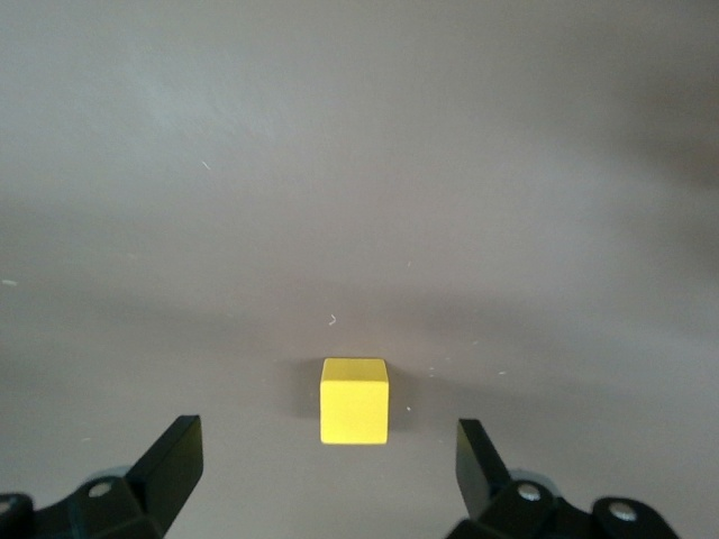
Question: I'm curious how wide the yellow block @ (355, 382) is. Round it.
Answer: 5 cm.

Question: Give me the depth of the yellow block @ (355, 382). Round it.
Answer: 32 cm.

